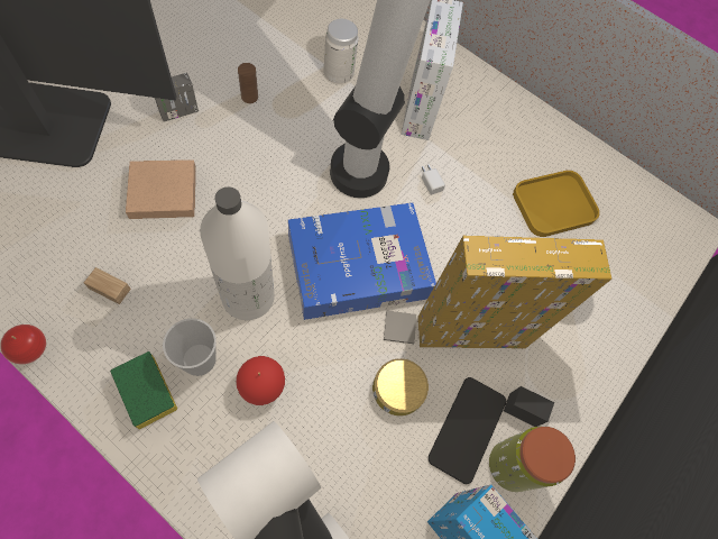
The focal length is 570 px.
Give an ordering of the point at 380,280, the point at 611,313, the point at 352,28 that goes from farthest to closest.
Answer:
the point at 352,28 > the point at 611,313 > the point at 380,280

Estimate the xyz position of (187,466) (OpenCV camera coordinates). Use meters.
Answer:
(-0.251, 0.289, 0.840)

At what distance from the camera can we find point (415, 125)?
109.8 cm

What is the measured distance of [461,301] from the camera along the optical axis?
2.501ft

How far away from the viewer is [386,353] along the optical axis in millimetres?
941

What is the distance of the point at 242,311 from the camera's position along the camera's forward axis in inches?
35.57

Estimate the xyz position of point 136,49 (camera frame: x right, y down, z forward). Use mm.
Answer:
(-337, -332, 865)

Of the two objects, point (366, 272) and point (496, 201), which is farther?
point (496, 201)

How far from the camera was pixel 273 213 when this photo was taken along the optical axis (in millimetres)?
1029

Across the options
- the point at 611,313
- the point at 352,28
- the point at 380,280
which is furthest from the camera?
the point at 352,28

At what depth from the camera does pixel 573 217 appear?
1086mm

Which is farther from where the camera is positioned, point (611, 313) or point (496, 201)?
point (496, 201)

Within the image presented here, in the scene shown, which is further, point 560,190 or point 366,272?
point 560,190

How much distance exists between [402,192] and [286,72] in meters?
0.358

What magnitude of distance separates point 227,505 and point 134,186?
0.657m

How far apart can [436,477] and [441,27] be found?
2.439 feet

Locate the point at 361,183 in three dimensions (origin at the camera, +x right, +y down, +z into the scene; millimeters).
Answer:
(5, -155, 1033)

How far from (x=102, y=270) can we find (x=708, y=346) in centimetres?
98.7

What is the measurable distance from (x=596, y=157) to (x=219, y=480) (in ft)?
3.179

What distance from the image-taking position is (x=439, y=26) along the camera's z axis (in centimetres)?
98.8

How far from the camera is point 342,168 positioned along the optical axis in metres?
1.042

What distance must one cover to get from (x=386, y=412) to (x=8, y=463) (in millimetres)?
1216

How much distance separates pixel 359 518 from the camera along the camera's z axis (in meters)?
0.833
